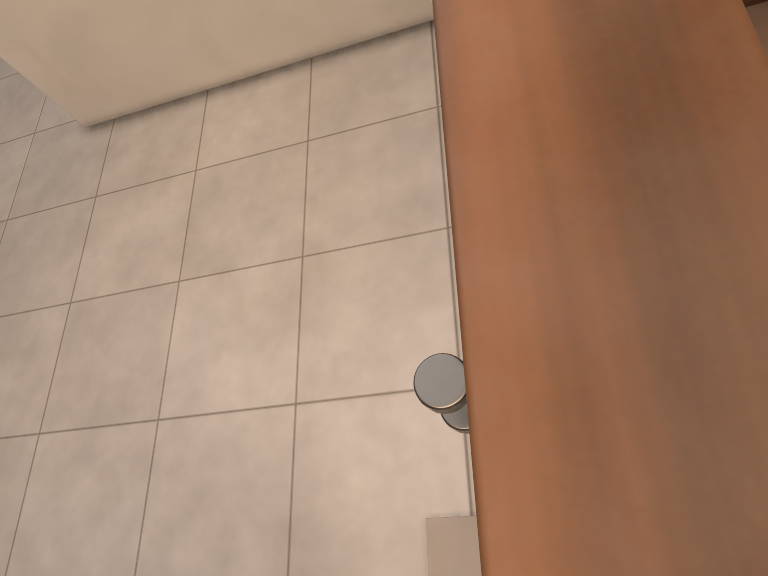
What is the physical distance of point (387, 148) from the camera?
1195 mm

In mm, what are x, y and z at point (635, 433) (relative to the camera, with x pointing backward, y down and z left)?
(-84, 21, -37)

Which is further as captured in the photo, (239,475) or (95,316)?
(95,316)

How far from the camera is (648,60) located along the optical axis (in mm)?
109

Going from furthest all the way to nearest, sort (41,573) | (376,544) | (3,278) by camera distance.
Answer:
1. (3,278)
2. (41,573)
3. (376,544)

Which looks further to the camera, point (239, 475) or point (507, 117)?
point (239, 475)

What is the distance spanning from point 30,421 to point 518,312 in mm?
1392

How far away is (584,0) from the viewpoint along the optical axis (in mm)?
121

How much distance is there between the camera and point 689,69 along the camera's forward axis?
0.106 meters

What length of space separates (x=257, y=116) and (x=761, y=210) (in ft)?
4.571

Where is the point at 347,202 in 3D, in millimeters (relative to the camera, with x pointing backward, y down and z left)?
(-1172, -176, 75)

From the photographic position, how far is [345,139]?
1.246 metres

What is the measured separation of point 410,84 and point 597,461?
125.6 centimetres

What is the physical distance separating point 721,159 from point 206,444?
1.073 meters

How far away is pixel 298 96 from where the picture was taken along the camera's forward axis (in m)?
1.355

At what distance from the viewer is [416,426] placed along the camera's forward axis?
93.1 cm

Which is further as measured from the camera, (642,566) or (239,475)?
(239,475)

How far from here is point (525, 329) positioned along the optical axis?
0.096 metres

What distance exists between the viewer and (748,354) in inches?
3.27

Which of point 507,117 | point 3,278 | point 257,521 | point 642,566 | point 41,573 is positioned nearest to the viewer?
point 642,566

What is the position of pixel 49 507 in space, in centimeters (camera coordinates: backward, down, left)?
(-111.0, 42.7, 65.1)

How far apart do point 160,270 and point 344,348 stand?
1.674 ft

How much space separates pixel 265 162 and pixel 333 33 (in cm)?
34.2
